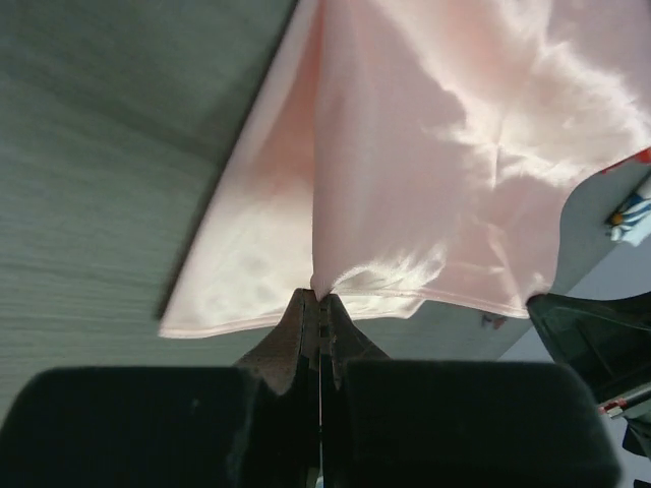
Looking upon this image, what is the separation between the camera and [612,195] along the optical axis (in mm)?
551

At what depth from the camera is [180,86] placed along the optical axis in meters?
0.139

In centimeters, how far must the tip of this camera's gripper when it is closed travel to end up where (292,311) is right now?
3.4

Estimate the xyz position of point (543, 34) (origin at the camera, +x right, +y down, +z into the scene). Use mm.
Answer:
(121, -118, 219)

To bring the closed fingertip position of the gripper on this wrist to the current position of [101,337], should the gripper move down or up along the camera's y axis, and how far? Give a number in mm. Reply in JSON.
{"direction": "down", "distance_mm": 25}

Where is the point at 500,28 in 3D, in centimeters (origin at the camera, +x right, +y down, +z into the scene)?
(8.9, -11.1, 20.1)

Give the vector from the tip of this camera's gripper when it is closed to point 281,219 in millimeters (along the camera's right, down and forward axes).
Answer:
(-20, -32, 56)

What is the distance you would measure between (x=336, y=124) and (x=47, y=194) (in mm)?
113

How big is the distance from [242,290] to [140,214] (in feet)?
0.260

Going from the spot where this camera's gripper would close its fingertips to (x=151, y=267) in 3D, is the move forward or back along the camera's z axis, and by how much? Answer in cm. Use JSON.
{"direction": "forward", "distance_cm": 3.2}

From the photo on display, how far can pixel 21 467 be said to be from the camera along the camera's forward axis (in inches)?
1.14

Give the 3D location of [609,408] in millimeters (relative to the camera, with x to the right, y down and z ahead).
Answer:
(200, 115, 279)

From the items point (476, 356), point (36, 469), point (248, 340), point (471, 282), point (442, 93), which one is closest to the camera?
point (36, 469)

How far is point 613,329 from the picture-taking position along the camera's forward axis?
285mm

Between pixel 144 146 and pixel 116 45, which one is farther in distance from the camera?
pixel 144 146

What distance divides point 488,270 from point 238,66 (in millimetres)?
221

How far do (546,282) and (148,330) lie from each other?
26.5cm

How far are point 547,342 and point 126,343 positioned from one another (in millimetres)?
281

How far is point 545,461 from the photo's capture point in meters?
0.029

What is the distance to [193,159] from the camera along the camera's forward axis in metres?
0.159

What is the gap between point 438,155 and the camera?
0.242 metres

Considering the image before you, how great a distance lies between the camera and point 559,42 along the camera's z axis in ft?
0.750

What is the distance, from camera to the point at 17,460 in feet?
0.096

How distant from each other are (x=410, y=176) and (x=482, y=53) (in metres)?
0.073

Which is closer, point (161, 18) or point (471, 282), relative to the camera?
point (161, 18)

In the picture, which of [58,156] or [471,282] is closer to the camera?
[58,156]

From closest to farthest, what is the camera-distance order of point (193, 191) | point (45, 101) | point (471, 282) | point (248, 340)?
1. point (45, 101)
2. point (193, 191)
3. point (248, 340)
4. point (471, 282)
